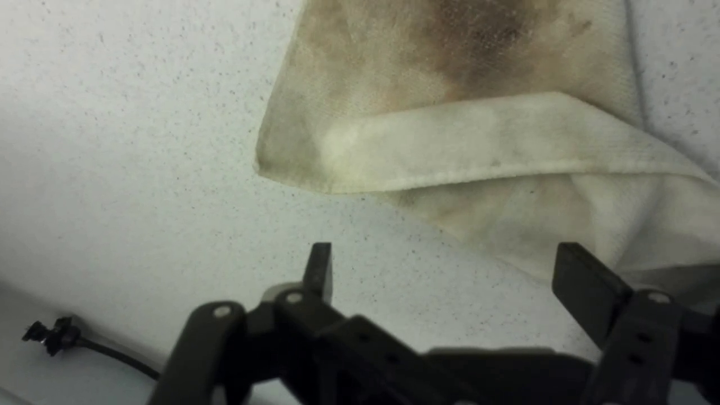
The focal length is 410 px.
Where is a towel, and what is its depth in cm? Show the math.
Location: (360, 62)
Endpoints: (266, 108), (674, 149)
Size in the image = √((674 - 266)² + (149 - 108)²) = 410 px
Actual size ≈ 20.7 cm
Depth = focal length · actual size / size in the image = 410 · 20.7 / 410 = 20.7 cm
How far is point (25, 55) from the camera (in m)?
0.33
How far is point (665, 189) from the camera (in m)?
0.20
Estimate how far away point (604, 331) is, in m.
0.13
